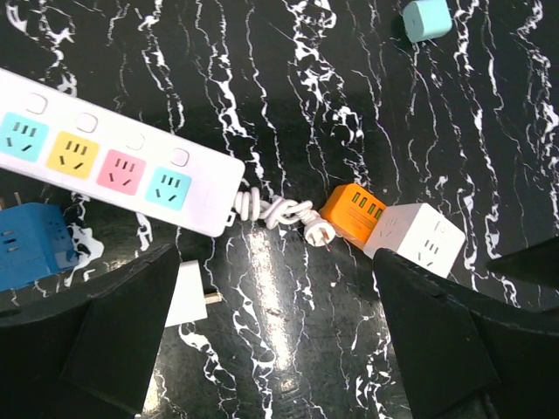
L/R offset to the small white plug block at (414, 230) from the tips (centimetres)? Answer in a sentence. Seen from the wrist camera, the small white plug block at (414, 230) is offset from the fingertips by 12.2 cm to the right.
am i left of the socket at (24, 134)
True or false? false
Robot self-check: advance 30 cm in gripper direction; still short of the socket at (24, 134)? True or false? false
